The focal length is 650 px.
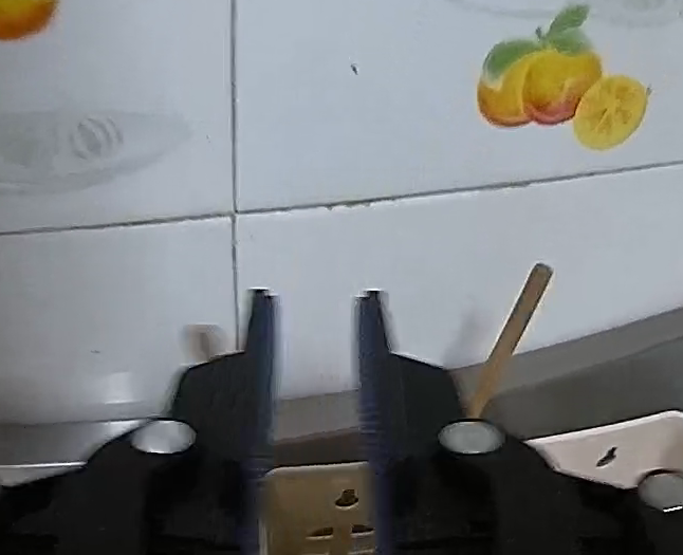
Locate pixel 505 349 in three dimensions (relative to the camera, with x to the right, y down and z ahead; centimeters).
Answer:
(6.1, 2.8, 24.0)

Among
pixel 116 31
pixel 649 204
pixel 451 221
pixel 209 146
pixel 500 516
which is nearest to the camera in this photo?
pixel 500 516

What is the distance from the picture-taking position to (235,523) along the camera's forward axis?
0.244 ft

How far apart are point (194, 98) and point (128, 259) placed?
0.07 metres

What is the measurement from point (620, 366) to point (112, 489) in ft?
1.16

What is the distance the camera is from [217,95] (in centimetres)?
22.4

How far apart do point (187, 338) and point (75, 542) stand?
228mm

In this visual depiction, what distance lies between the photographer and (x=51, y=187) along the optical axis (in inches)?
8.89

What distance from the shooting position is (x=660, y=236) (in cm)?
34.8

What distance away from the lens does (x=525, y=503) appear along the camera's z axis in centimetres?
7.1

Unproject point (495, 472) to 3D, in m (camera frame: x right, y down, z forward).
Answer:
(0.019, 0.025, 0.077)

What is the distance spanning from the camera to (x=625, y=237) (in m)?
0.34

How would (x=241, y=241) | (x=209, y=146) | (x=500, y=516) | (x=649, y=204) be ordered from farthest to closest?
(x=649, y=204), (x=241, y=241), (x=209, y=146), (x=500, y=516)

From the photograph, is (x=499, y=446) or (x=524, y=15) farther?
(x=524, y=15)

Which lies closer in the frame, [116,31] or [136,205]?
[116,31]

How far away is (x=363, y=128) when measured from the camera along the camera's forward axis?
0.25 metres

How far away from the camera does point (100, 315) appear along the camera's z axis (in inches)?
10.47

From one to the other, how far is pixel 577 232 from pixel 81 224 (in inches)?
9.34

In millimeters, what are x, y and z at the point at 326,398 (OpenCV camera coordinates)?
(-7, 62, 330)

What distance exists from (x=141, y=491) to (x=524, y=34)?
0.23 metres

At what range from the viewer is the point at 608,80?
27.2 cm

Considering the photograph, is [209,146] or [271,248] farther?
[271,248]

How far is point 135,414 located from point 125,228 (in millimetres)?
108
